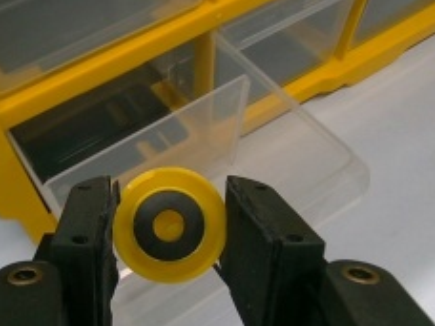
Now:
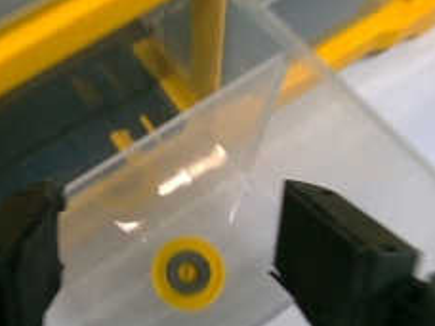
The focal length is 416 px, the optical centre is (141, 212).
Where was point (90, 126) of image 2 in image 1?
[120, 137]
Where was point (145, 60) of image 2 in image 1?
[160, 94]
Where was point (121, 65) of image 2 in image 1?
[143, 97]
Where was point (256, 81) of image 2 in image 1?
[231, 89]
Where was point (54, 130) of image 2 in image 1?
[94, 139]
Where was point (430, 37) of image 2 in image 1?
[360, 86]
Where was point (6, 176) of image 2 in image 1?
[59, 169]
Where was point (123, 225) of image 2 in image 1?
hidden
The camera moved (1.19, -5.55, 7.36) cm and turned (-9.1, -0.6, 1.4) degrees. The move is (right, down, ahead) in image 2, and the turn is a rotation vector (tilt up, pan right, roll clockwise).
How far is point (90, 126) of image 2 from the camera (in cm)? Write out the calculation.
Match in image 1: (120, 137)
Lens distortion: small
Corrected for the turn = (120, 137) rotated by (9.1, 0.6, -1.4) degrees = (121, 67)
Parallax in y = 67 − 126 = -59 px
Pixels from centre = 67 − 212 = -145 px
Depth = (focal length × move down − pixels from centre × move ahead) / parallax = (416 × (-5.55) − (-145) × 7.36) / (-59) = (-2308.8 − (-1067.2)) / (-59) = -1241.6 / (-59) = 21.0 cm
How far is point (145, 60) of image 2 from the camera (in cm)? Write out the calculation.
Match in image 1: (160, 94)
Lens distortion: small
Corrected for the turn = (160, 94) rotated by (9.1, 0.6, -1.4) degrees = (162, 18)
Parallax in y = 18 − 60 = -42 px
Pixels from centre = 18 − 212 = -194 px
Depth = (focal length × move down − pixels from centre × move ahead) / parallax = (416 × (-5.55) − (-194) × 7.36) / (-42) = (-2308.8 − (-1427.84)) / (-42) = -880.96 / (-42) = 21.0 cm
